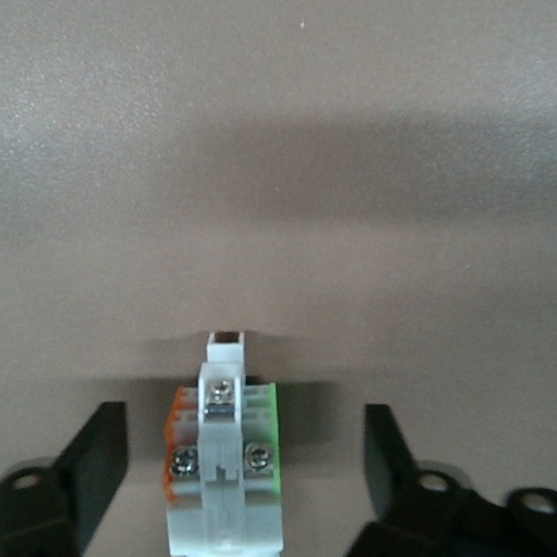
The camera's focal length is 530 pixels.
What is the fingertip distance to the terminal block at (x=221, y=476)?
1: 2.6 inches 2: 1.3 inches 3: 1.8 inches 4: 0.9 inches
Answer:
2: 1.3 inches
